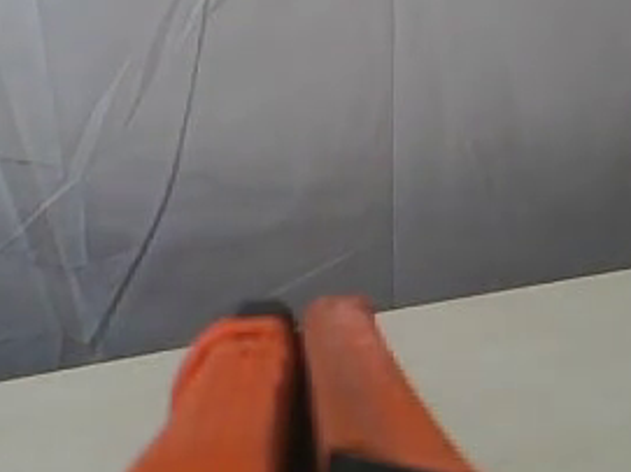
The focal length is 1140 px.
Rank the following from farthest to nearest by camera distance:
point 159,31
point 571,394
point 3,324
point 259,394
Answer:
point 3,324, point 159,31, point 571,394, point 259,394

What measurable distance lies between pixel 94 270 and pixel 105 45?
0.184m

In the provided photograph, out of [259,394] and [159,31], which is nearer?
[259,394]

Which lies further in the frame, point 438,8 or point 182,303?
point 182,303

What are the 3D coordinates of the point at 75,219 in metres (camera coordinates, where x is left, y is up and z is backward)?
(0.179, 0.012, -0.857)

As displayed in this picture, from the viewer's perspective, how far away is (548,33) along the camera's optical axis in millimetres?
878

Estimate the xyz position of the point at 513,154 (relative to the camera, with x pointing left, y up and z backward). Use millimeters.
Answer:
(-160, 66, -927)

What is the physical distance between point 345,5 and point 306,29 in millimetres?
34

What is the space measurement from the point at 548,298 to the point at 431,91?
0.180 metres

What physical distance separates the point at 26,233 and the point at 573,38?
17.46 inches

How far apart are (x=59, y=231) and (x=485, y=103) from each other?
34.2 centimetres

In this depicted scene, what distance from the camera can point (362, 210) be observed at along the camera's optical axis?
918 millimetres

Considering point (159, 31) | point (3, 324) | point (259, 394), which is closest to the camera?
point (259, 394)

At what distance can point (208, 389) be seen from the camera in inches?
3.82

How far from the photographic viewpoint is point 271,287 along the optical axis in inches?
36.78

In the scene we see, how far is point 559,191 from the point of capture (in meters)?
0.959

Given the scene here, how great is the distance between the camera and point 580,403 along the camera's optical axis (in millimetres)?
712

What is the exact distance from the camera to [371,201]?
0.916 meters

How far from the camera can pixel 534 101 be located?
0.907 meters

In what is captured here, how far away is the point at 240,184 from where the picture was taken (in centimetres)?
87.9

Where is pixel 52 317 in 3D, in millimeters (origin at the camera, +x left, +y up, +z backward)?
(202, -61, -892)

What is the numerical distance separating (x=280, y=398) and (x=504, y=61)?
813 millimetres
